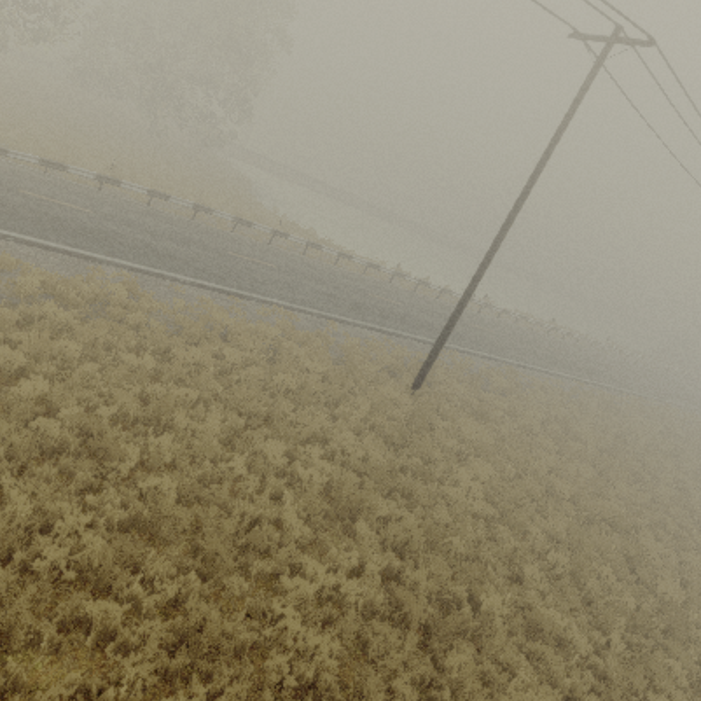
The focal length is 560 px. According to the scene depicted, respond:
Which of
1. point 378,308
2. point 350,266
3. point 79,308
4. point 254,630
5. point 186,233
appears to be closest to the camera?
point 254,630

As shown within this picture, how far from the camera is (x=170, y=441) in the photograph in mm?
10005

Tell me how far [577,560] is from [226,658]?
8.67 metres

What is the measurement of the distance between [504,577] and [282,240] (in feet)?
70.7

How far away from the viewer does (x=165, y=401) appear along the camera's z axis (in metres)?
10.9

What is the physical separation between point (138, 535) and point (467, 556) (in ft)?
21.4

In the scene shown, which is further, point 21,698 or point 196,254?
point 196,254

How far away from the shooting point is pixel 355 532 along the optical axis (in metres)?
11.1

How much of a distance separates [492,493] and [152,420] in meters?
8.35

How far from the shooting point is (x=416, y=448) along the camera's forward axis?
1452 cm

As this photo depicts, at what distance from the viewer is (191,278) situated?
58.7 feet

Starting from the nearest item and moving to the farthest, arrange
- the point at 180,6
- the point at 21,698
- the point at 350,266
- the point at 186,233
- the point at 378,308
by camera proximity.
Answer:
1. the point at 21,698
2. the point at 186,233
3. the point at 378,308
4. the point at 350,266
5. the point at 180,6

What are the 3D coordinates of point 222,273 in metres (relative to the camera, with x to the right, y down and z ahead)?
(-4.48, -2.82, 19.57)

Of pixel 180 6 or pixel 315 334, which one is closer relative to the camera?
pixel 315 334

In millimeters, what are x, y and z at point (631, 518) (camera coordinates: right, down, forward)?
(8381, 4837, 17360)

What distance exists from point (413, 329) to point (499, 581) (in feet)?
47.3

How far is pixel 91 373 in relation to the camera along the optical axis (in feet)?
36.8

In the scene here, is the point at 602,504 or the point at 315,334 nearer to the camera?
the point at 602,504

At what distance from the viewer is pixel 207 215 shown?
26879 mm
